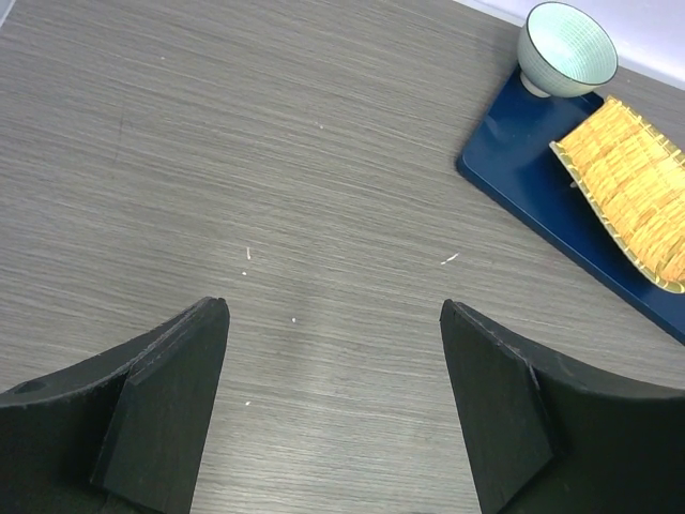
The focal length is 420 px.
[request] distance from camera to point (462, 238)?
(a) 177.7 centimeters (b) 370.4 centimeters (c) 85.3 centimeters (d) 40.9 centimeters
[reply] (d) 40.9 centimeters
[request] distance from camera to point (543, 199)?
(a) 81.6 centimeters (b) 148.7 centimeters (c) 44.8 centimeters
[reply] (c) 44.8 centimeters
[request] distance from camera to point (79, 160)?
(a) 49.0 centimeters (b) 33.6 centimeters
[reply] (b) 33.6 centimeters
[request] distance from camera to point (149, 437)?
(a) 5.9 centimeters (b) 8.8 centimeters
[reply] (b) 8.8 centimeters
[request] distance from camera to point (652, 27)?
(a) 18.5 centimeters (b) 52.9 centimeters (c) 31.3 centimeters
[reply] (b) 52.9 centimeters
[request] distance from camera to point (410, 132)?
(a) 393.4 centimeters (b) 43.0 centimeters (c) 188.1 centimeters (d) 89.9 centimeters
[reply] (b) 43.0 centimeters
